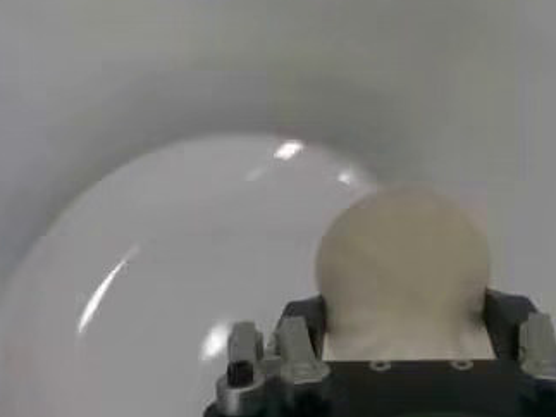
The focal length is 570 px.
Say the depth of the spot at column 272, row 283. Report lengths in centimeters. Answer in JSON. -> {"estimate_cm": 43.6}
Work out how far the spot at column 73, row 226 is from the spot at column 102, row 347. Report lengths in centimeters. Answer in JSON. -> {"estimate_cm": 8.4}
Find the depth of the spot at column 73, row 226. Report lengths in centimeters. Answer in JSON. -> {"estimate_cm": 40.4}
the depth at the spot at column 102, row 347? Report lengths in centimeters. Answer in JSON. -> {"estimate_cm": 41.5}
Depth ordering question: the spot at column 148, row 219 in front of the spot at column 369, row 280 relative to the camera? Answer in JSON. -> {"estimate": false}
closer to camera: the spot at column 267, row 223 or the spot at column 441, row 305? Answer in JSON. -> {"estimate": "spot at column 441, row 305"}
